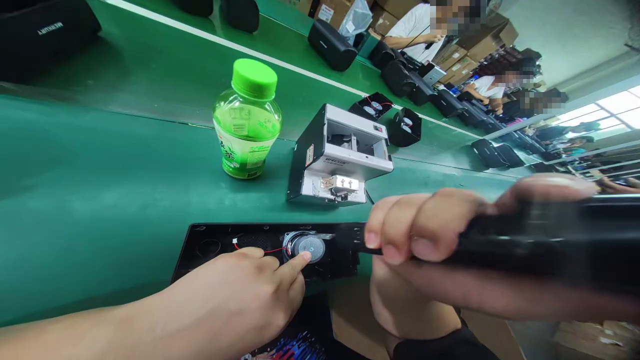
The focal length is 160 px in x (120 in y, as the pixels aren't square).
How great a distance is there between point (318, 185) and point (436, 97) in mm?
1246

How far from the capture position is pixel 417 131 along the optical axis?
0.563 meters

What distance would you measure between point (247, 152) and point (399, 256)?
0.189 metres

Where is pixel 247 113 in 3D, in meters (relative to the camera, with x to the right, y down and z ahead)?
(-0.080, -0.110, 0.186)

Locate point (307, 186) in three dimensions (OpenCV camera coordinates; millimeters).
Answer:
(-10, 8, 239)

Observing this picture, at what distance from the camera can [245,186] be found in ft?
0.906

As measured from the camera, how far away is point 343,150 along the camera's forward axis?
8.35 inches

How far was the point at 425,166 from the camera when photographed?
24.91 inches

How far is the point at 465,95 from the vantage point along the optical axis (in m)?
1.404

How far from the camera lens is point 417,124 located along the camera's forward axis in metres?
0.595

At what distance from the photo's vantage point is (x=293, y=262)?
18.7cm

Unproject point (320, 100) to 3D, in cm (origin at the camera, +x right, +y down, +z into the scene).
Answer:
(2.1, -34.4, 48.9)

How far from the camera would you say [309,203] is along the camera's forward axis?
28.6 centimetres

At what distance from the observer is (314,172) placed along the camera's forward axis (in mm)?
257
